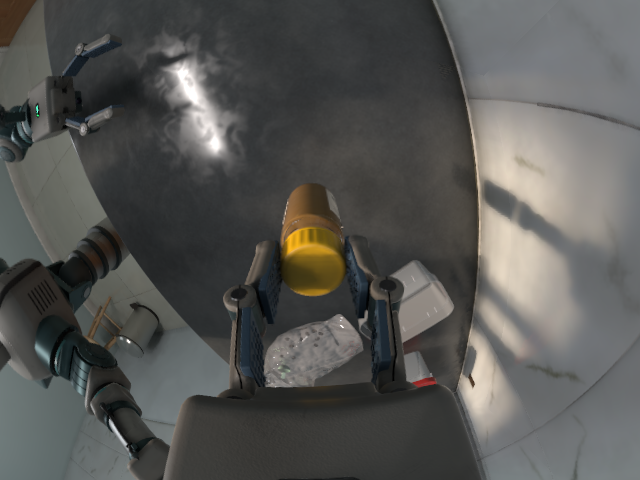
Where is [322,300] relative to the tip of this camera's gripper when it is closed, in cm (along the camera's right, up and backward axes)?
(0.8, -8.8, -27.3)

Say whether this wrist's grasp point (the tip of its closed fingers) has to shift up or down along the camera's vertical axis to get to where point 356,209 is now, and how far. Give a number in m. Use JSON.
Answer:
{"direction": "up", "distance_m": 0.058}

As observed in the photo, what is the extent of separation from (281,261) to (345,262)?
3.5 centimetres

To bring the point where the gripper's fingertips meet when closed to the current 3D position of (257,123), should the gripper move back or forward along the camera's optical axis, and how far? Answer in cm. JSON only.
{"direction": "forward", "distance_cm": 12.9}

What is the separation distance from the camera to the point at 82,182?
3.380 feet

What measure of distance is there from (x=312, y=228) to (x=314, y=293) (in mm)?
39

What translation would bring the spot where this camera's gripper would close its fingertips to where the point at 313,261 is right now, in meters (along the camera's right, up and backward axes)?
(0.000, 0.005, 0.005)

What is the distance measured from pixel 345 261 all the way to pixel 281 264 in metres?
0.04

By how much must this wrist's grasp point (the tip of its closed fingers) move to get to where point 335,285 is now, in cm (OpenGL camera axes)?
(1.3, -1.0, -0.4)

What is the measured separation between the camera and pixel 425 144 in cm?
28.3

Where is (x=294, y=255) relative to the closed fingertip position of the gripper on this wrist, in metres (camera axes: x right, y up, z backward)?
(-0.010, 0.008, 0.007)

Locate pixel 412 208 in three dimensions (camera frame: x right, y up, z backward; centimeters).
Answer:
(13.2, 4.5, -32.9)

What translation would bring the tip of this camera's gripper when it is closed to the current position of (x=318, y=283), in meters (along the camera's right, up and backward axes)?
(0.003, -0.009, -0.003)

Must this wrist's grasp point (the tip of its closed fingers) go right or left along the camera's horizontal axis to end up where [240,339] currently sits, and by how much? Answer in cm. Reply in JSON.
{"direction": "left", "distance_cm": 2.5}

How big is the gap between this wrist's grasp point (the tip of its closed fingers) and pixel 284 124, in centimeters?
20.7

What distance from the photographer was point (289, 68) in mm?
233

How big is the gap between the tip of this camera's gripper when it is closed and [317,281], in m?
0.008

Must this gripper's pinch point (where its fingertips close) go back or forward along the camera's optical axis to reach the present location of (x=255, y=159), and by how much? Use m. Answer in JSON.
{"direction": "forward", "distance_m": 0.152}

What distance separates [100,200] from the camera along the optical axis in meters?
0.29

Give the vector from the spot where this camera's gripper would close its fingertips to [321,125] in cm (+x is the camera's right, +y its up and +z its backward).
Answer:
(0.6, 15.4, -13.5)
